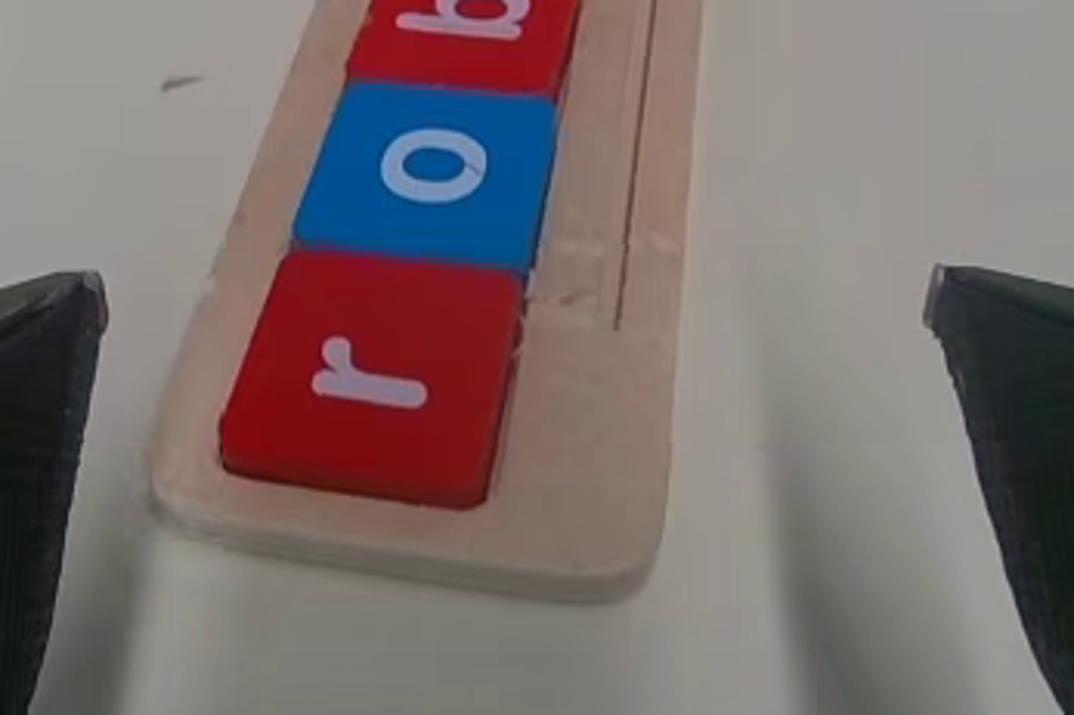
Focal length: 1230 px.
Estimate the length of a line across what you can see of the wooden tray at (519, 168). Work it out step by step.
Physical size ≈ 5.8 cm
Opposite edges: (265, 140), (687, 187)
Size in the image = √((687 − 265)² + (187 − 140)²) = 425 px
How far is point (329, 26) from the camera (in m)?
0.189
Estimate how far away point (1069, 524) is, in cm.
8.3
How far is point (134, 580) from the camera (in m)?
0.136
